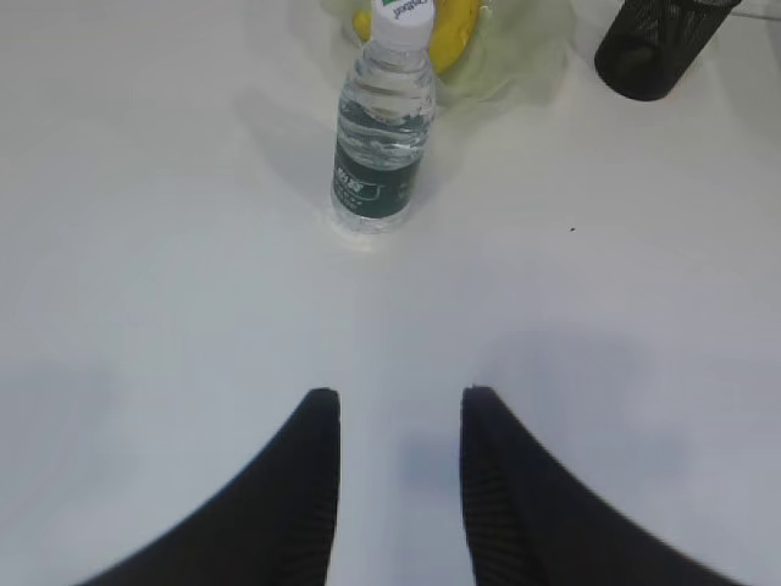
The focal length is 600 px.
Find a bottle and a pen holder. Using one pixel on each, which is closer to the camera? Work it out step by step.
Bottle: at (385, 134), depth: about 35.1 cm
Pen holder: at (659, 43), depth: about 50.9 cm
Comparison: 35.1 < 50.9
Closer: bottle
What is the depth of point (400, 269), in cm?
43.5
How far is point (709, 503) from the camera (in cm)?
38.9
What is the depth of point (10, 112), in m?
0.445
